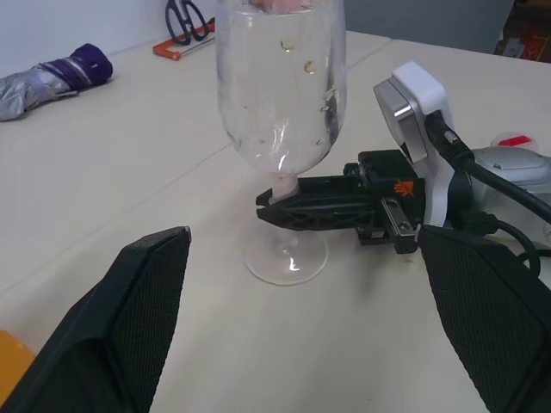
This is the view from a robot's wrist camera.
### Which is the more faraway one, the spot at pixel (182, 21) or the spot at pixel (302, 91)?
the spot at pixel (182, 21)

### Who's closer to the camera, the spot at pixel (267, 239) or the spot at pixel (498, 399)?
the spot at pixel (498, 399)

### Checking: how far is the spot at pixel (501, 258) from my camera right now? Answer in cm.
approx. 7.3 cm

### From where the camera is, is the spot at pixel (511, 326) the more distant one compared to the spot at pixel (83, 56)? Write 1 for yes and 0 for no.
0

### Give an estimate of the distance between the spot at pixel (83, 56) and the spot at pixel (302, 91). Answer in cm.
approx. 45.7 cm

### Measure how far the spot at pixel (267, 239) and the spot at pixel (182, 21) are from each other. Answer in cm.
approx. 55.0 cm

